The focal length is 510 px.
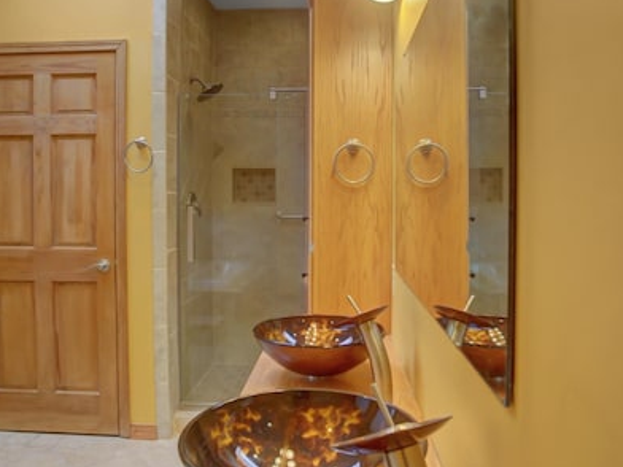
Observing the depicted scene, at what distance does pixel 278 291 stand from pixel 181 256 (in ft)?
3.13

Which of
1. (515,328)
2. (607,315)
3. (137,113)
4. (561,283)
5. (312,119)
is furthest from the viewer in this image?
(137,113)

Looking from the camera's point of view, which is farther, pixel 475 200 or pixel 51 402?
pixel 51 402

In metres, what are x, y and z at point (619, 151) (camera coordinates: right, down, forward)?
(0.23, -0.06, 0.38)

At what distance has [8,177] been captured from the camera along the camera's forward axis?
2.78 m

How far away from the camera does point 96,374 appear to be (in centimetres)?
280

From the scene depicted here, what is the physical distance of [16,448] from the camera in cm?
268

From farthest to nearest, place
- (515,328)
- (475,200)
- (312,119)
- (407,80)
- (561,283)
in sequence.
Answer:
1. (312,119)
2. (407,80)
3. (475,200)
4. (515,328)
5. (561,283)

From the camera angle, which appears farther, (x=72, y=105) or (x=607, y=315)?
(x=72, y=105)

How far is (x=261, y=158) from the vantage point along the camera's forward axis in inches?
147

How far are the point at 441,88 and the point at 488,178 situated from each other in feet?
1.36

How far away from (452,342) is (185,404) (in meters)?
2.35

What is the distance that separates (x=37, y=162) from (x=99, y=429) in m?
1.46

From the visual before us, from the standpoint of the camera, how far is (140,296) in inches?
109

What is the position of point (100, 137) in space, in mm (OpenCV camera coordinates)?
(-1100, -505, 2716)

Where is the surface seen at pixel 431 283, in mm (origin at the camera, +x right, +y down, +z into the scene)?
(265, 110, 1127)

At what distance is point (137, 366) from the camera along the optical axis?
110 inches

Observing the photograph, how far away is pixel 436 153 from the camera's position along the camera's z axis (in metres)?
1.13

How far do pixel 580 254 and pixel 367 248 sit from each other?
1677 millimetres

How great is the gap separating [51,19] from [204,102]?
100 cm

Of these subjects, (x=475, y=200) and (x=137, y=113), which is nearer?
(x=475, y=200)

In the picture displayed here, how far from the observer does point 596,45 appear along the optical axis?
0.41 m

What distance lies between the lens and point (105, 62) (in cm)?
271
